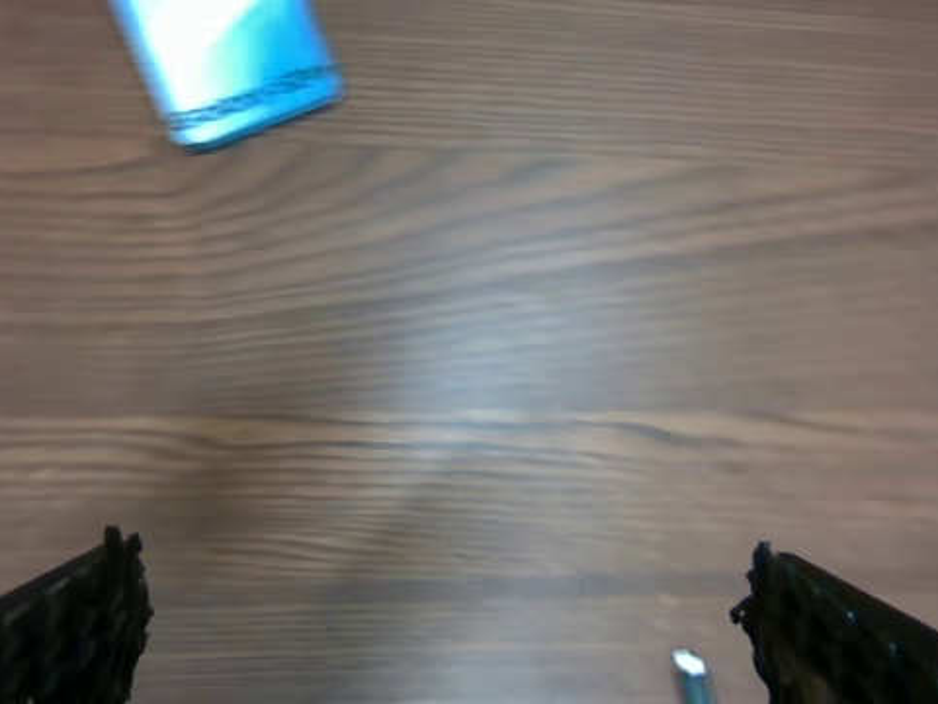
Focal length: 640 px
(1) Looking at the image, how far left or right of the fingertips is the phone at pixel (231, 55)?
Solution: I'd say 96 mm to the left.
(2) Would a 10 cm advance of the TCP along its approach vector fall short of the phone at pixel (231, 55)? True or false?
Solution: true
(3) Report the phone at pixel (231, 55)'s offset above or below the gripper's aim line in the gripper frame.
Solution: Move 67 mm up.
